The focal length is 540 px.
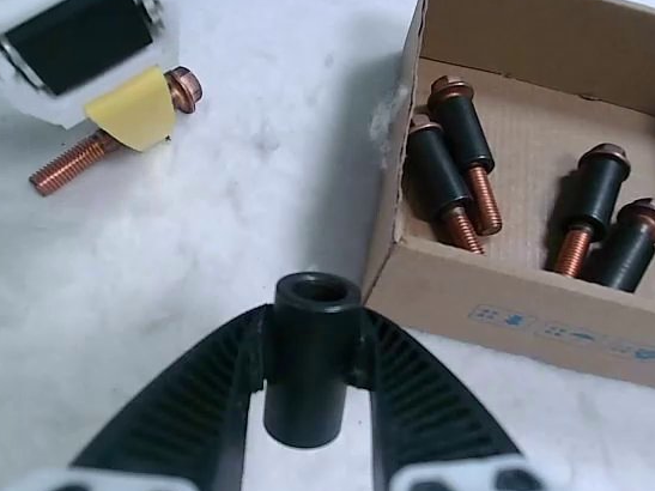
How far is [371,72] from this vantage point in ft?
0.805

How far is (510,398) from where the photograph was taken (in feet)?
0.584

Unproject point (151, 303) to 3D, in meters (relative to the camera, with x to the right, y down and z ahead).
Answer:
(-0.058, 0.019, 0.182)

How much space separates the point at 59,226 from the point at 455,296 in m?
0.138

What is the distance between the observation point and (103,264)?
187 mm

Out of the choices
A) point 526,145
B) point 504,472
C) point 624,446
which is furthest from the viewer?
point 526,145

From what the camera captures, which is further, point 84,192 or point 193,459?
point 84,192

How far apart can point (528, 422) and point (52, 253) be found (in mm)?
168

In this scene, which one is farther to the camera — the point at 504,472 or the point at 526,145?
the point at 526,145

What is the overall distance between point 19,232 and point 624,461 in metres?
0.214

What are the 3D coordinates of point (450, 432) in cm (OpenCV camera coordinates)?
(2.0, 3.1, 8.9)

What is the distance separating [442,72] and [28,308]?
19.8cm

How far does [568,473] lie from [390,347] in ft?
0.306

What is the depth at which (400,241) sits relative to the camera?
148 mm

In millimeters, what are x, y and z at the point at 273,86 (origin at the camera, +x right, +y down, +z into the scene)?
(-23, -69, 235)

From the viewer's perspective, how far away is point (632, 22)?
0.225m

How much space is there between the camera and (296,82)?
0.238 m

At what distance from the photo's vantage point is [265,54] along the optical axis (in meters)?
0.244

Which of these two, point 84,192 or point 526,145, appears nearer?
point 84,192

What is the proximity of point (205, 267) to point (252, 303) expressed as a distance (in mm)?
21

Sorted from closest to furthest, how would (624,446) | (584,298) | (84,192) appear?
1. (584,298)
2. (624,446)
3. (84,192)

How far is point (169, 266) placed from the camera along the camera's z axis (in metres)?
0.189

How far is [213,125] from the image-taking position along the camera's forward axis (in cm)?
22.2
